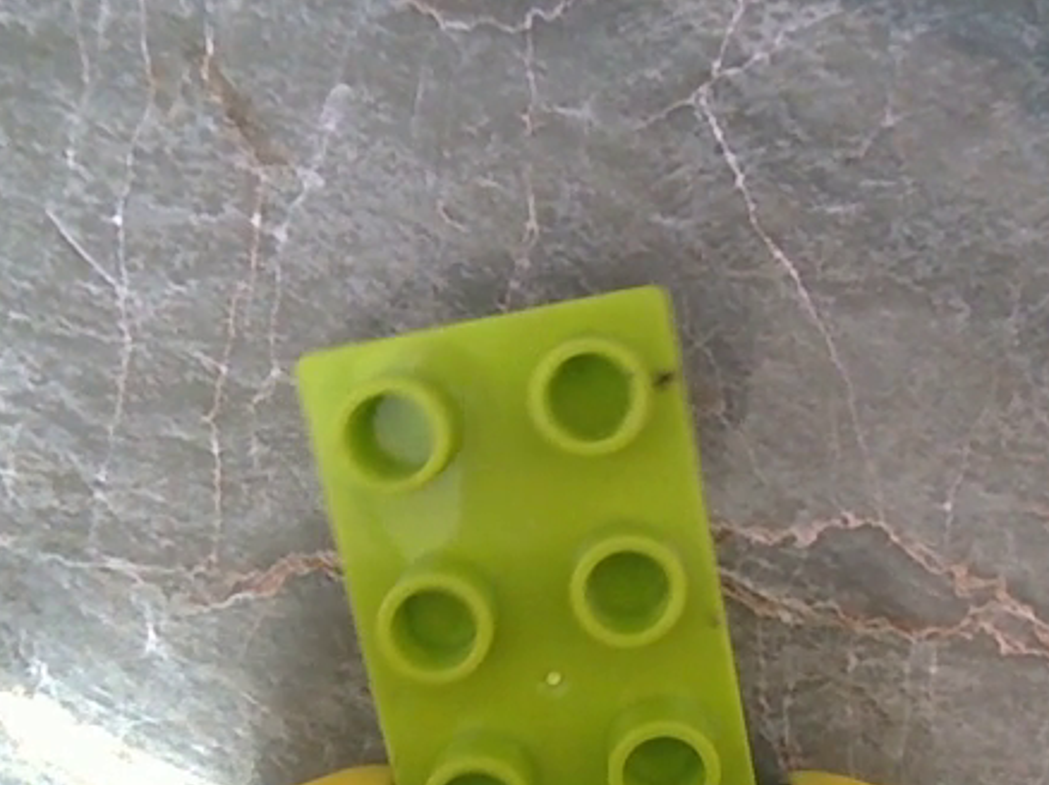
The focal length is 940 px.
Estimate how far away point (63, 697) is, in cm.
9.1
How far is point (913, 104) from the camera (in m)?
0.084
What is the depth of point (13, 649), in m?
0.091
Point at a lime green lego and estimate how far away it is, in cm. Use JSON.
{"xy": [508, 460], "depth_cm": 7.8}
